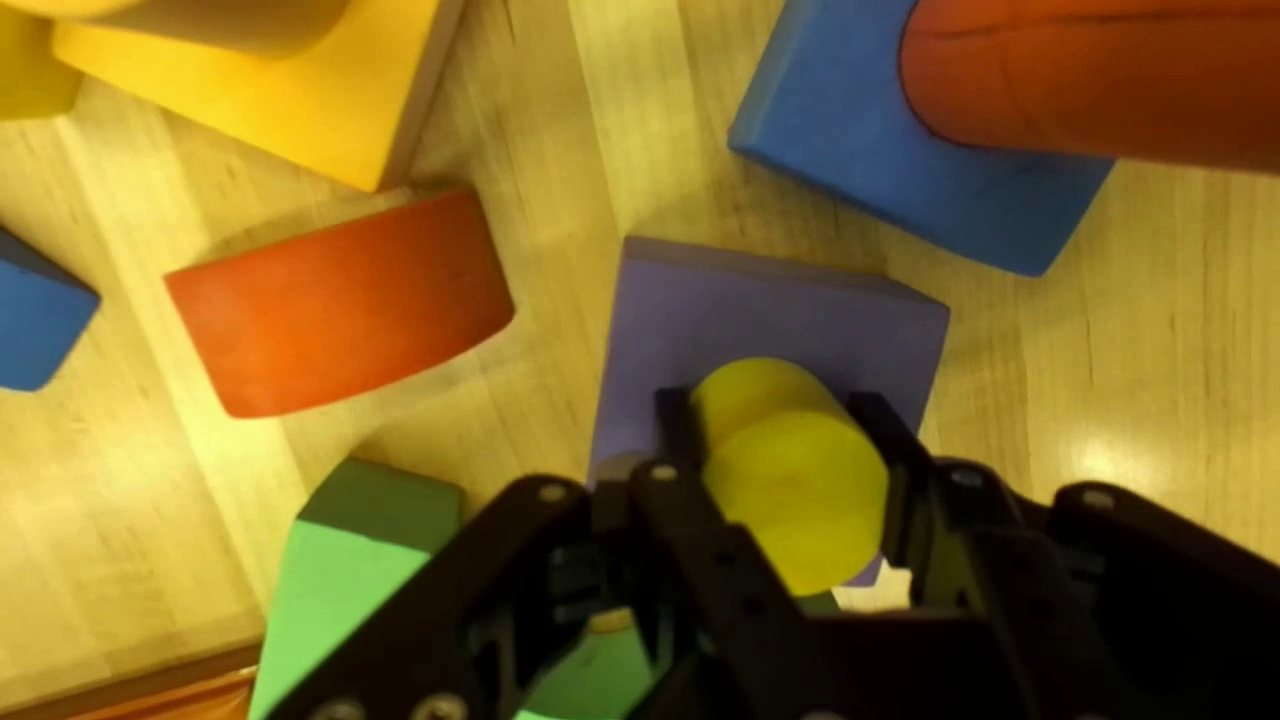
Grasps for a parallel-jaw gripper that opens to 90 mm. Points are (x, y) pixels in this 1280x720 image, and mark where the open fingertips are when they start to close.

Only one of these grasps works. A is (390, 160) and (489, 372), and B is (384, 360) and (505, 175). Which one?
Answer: A

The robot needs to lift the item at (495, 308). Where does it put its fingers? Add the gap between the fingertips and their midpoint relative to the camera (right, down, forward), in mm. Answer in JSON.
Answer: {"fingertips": [[315, 180], [403, 399]], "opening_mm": 60, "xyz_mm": [-72, -17, 190]}

